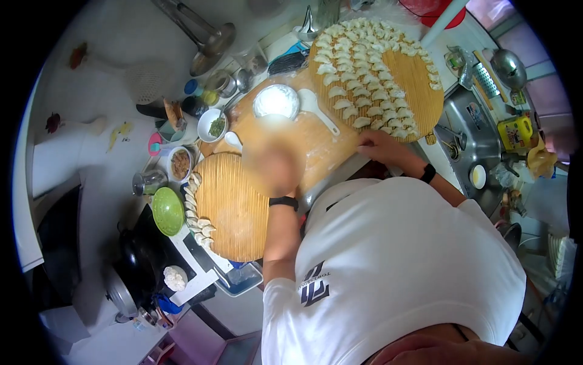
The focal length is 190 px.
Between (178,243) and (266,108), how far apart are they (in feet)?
2.282

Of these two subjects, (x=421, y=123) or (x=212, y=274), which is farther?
(x=212, y=274)

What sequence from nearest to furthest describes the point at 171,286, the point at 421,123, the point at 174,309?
the point at 421,123, the point at 171,286, the point at 174,309

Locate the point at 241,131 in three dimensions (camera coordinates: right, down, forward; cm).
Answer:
(-18.6, -21.3, 57.6)

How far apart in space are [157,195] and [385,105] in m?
0.908

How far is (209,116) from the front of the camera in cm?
55.3

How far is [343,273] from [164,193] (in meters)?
0.752

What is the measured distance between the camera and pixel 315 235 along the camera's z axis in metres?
0.281

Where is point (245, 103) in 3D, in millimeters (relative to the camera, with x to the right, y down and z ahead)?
(-179, -318, 574)

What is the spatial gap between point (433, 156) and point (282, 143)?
55.9 cm

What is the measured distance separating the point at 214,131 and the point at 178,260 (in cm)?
62.9

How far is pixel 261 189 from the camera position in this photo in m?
0.563

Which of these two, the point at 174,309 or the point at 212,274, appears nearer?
the point at 212,274

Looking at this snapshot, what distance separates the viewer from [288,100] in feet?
1.705

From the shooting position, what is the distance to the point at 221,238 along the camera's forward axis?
0.654m

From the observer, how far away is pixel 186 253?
718mm

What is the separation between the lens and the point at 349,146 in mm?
544

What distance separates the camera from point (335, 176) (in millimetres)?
639

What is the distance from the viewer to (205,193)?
62.1 centimetres

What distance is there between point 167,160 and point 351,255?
728 mm

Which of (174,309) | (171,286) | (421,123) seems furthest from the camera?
(174,309)

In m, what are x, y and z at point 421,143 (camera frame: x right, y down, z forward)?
(0.456, -0.192, 0.556)
